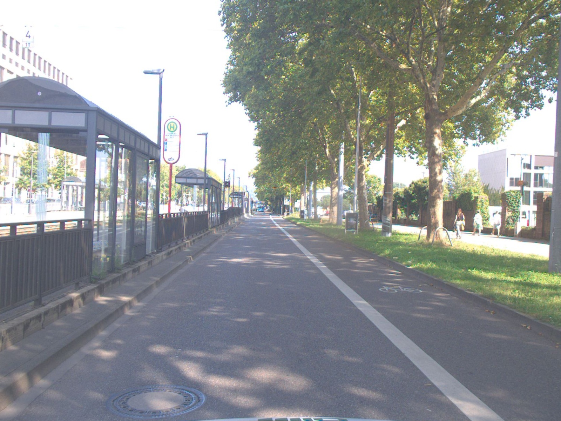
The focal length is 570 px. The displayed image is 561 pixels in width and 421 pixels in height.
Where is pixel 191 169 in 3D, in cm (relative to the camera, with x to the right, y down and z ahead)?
(-458, -202, 2911)

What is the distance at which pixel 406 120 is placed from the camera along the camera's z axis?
35.3 m

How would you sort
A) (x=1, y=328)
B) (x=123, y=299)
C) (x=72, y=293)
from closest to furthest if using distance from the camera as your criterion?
(x=1, y=328), (x=72, y=293), (x=123, y=299)

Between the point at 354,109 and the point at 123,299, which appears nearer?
the point at 123,299

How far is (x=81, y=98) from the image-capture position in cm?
861

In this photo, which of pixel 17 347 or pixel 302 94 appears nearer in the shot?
pixel 17 347

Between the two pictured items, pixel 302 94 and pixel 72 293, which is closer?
pixel 72 293

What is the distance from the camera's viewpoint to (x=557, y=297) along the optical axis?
920cm

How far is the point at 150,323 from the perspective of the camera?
7.47m

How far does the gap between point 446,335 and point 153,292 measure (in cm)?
537

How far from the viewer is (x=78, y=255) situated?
25.6 feet

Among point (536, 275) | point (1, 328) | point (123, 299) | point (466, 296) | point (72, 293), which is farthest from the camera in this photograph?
point (536, 275)

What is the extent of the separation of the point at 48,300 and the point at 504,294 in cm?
682

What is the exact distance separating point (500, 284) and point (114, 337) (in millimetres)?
7454

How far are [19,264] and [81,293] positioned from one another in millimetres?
1931

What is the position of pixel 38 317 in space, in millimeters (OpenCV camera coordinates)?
(-2614, 1100, 6089)

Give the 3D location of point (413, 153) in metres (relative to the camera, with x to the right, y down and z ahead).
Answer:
(11.92, -4.92, 51.08)

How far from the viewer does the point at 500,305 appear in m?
8.58

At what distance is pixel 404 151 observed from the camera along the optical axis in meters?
50.5

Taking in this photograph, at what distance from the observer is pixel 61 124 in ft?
28.1

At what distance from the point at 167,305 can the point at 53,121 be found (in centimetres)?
318

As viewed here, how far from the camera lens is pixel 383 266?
15.2m

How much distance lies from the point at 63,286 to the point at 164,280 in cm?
418
